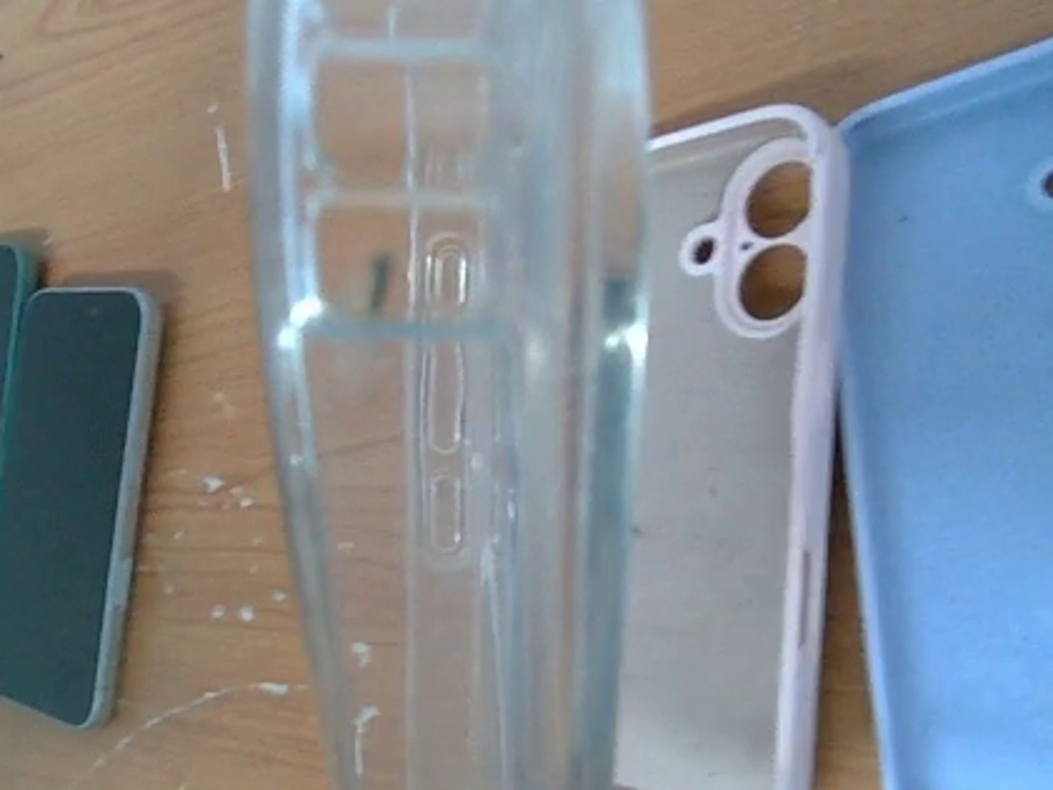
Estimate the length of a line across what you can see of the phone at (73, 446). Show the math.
Real size ~ 14.5 cm
Opposite edges: (42, 712), (93, 287)
Size in pixels = sqrt((93 - 42)**2 + (712 - 287)**2) = 428 px
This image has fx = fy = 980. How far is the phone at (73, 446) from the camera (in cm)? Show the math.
Depth = focal length * real size / size in pixels = 980 * 14.5 / 428 = 33.2 cm
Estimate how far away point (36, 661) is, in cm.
33.6
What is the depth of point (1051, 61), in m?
0.18
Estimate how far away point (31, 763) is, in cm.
34.6
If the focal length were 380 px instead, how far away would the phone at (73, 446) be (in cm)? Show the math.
Depth = focal length * real size / size in pixels = 380 * 14.5 / 428 = 12.9 cm
